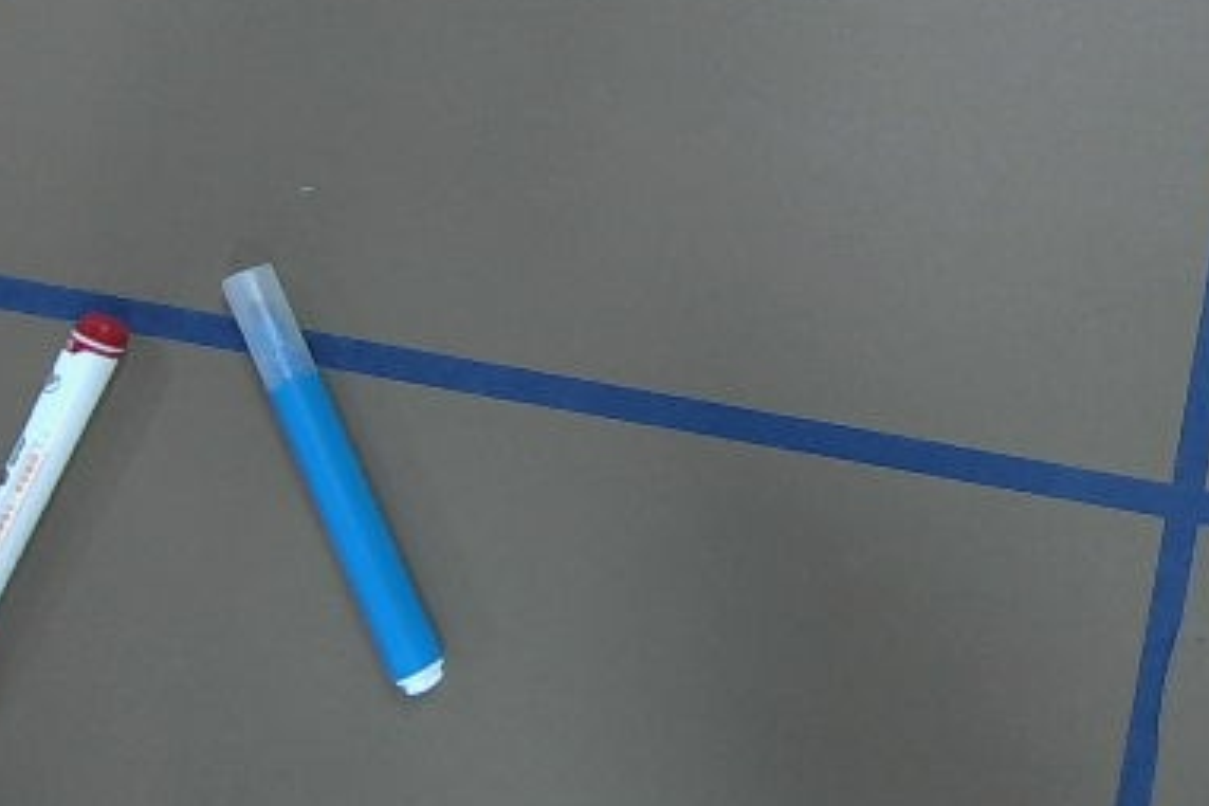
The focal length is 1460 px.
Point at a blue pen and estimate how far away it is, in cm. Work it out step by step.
Position in the image: (372, 563)
Opposite edges: (242, 270), (427, 688)
Apparent size = √((427 − 242)² + (688 − 270)²) = 457 px
Actual size ≈ 13.4 cm
Depth = focal length × actual size ÷ apparent size = 1460 × 13.4 ÷ 457 = 42.8 cm
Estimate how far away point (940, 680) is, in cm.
43.5
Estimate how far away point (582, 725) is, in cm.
43.5
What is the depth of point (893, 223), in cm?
44.1
